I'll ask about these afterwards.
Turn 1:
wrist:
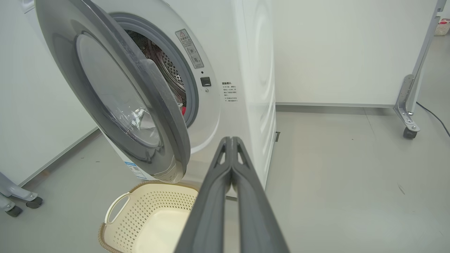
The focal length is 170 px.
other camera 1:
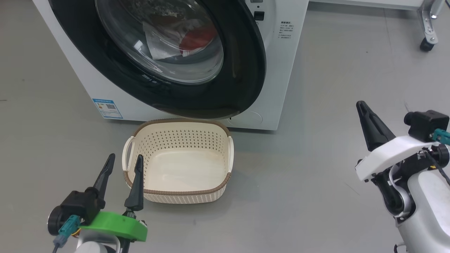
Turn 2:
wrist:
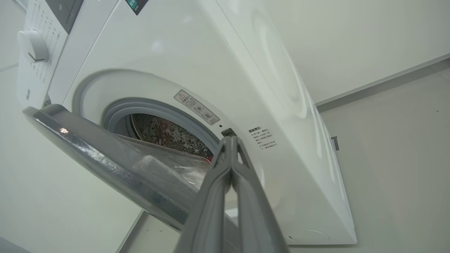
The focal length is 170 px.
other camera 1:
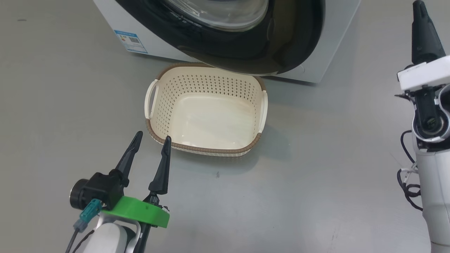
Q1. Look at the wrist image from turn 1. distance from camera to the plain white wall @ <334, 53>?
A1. The camera is 74.0 cm from the plain white wall @ <334, 53>.

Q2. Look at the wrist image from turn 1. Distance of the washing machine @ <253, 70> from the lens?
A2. Maybe 40.6 cm.

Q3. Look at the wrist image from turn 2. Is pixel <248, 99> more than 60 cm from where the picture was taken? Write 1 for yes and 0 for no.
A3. 0

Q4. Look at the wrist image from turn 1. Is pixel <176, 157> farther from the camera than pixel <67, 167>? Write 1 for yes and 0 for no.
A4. 0

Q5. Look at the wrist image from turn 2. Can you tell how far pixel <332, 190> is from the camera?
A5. It's about 37.3 cm away.

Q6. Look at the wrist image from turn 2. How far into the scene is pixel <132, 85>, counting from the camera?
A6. About 26.7 cm.

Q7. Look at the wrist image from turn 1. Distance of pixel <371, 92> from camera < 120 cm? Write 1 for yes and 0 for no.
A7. 1

